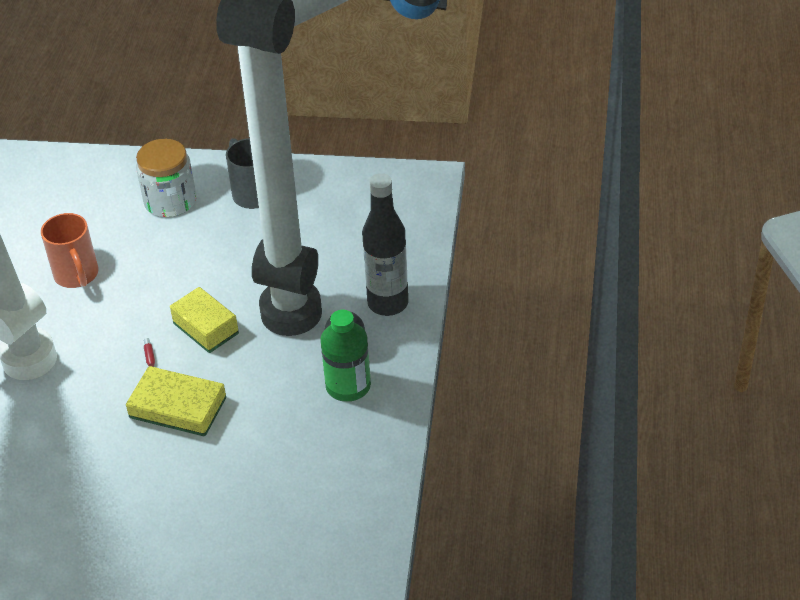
- quick check: the sponge at 176,401 or the surface at 481,327 closer to cam?
- the sponge at 176,401
- quick check: the surface at 787,537 or the surface at 23,199 closer to cam?
- the surface at 23,199
- quick check: the surface at 339,114 or the jar at 165,178 closer to cam?
- the jar at 165,178
- quick check: the surface at 730,62 or the surface at 400,257 closer to cam?
- the surface at 400,257
